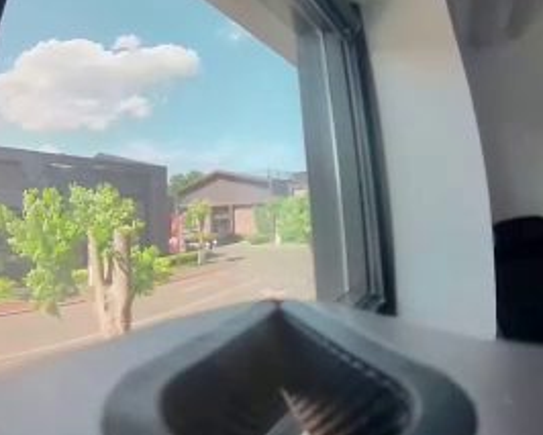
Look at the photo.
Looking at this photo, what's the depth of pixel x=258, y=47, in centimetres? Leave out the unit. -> 60.7
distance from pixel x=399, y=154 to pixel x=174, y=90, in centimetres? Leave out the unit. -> 55.9
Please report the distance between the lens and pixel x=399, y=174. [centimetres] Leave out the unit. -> 73.9
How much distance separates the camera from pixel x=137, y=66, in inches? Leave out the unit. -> 15.2
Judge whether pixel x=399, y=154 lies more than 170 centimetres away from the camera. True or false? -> False
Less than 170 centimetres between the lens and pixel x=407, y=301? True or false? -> True
